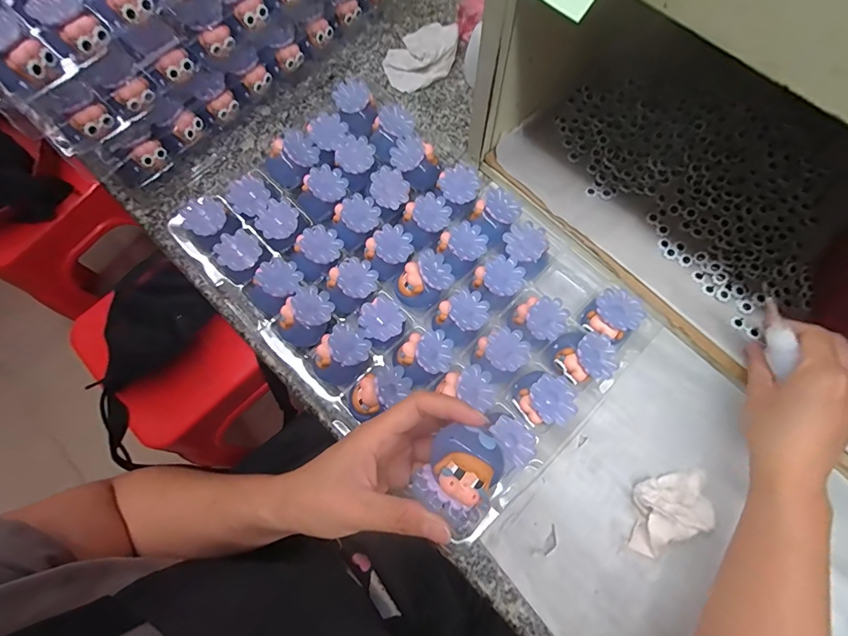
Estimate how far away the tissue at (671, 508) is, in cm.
31.4
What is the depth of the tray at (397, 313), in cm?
36.3
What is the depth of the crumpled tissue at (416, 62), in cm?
46.1
